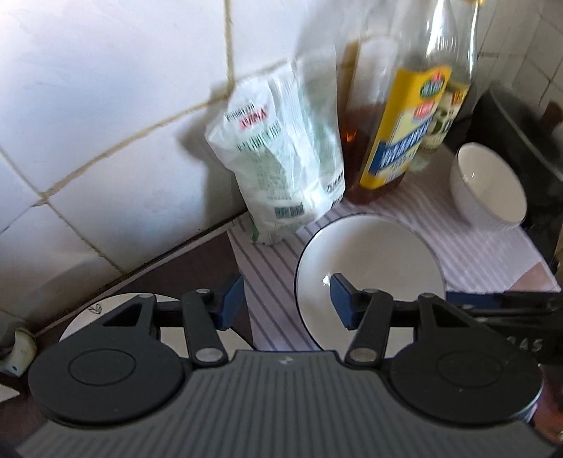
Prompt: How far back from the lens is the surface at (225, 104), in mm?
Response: 164 mm.

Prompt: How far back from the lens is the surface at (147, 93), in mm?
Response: 124 mm.

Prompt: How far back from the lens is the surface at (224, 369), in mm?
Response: 55 mm.

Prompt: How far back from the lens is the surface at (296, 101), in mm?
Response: 179 mm.

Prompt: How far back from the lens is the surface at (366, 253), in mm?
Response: 205 mm.

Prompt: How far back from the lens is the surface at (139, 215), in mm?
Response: 190 mm.

